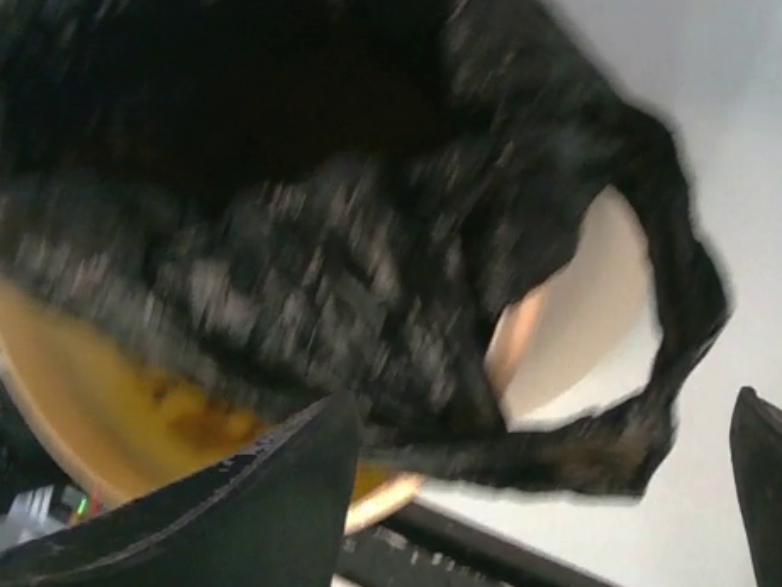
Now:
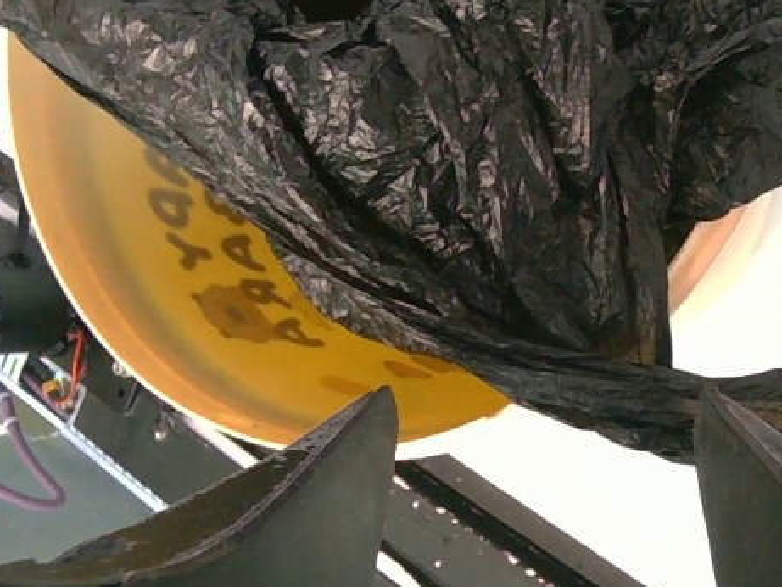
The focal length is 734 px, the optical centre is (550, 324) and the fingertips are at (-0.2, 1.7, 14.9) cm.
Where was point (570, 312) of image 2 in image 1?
[416, 404]
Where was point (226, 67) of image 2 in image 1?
[131, 269]
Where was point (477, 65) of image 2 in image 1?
[305, 239]
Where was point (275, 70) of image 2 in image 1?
[165, 266]
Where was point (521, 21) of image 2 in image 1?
[330, 200]
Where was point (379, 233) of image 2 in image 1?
[265, 372]
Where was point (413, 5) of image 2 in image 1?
[255, 202]
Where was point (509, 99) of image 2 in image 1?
[333, 258]
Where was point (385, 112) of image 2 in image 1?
[249, 282]
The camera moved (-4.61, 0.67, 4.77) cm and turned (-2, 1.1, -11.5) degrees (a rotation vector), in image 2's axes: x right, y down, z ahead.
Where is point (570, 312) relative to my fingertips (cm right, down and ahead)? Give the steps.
Match in image 1: (416, 404)
Lens distortion: small
Without the rotation = (416, 404) rotated by (2, -1.1, 11.5) degrees = (391, 349)
Disparity in x = 391 - 570 = -179 px
Pixels from centre = 391 - 550 = -159 px
Depth = (focal length × move right - pixels from centre × move ahead) / disparity = (734 × (-4.61) - (-159) × 4.77) / (-179) = (-3383.74 - (-758.43)) / (-179) = -2625.31 / (-179) = 14.7 cm
Right of the camera = (x - centre x) × depth / focal length = (570 - 550) × 14.7 / 734 = 0.4 cm
Down from the camera = (y - centre y) × depth / focal length = (312 - 324) × 14.7 / 734 = -0.2 cm
From the fingertips = (right, down, depth) - fingertips = (0.4, -0.2, 14.7) - (-0.2, 1.7, 14.9) = (0.6, -1.9, -0.2) cm
Between the fingers? maybe
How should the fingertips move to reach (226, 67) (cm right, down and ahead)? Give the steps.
Match in image 1: (131, 269)
Lens distortion: small
Without the rotation = (131, 269) rotated by (2, -1.1, 11.5) degrees = (132, 157)
Disparity in x = 132 - 226 = -94 px
Pixels from centre = 132 - 550 = -418 px
Depth = (focal length × move right - pixels from centre × move ahead) / disparity = (734 × (-4.61) - (-418) × 4.77) / (-94) = (-3383.74 - (-1993.86)) / (-94) = -1389.88 / (-94) = 14.8 cm
Right of the camera = (x - centre x) × depth / focal length = (226 - 550) × 14.8 / 734 = -6.5 cm
Down from the camera = (y - centre y) × depth / focal length = (67 - 324) × 14.8 / 734 = -5.2 cm
From the fingertips = (right, down, depth) - fingertips = (-6.5, -5.2, 14.8) - (-0.2, 1.7, 14.9) = (-6.3, -6.9, -0.1) cm
Between the fingers? no
